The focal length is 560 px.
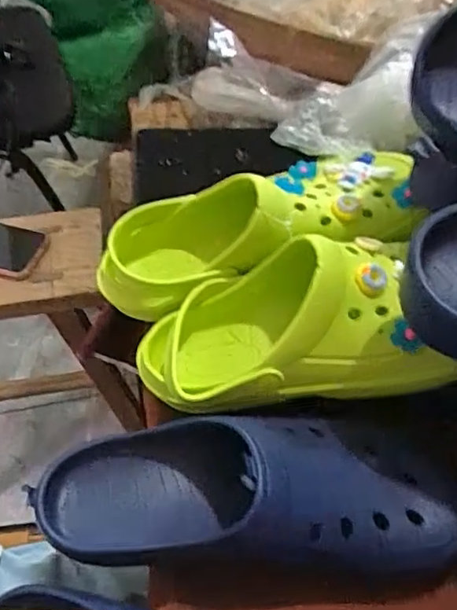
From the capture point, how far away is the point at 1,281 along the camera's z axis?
28.99 inches

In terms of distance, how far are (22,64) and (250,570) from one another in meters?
1.136

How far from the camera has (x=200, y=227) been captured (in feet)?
1.686

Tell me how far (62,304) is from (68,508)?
40.0cm

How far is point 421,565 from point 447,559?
1.6 centimetres

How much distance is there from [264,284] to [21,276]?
423 mm

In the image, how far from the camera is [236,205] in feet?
1.593

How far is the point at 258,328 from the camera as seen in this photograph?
473 mm

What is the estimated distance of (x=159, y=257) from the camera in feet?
1.768

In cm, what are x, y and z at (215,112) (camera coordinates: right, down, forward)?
(-1.5, -21.6, 65.2)

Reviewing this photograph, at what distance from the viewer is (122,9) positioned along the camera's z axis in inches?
68.49

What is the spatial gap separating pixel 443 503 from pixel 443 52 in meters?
0.290

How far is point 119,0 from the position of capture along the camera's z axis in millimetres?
1711

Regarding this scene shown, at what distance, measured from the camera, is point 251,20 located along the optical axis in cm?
64.1

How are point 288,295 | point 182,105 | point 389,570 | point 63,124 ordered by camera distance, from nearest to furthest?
point 389,570 < point 288,295 < point 182,105 < point 63,124

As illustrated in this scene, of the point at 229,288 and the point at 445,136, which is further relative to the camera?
the point at 229,288

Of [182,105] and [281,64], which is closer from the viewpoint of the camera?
[281,64]

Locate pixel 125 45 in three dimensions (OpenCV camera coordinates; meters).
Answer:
(-0.299, -0.744, 1.669)

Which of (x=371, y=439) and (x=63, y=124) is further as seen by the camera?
(x=63, y=124)

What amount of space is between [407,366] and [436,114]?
0.168m

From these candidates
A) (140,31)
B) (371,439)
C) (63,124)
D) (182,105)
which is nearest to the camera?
(371,439)

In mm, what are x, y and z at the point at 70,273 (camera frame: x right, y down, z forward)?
(-214, -40, 754)

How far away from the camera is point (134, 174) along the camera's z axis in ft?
2.314
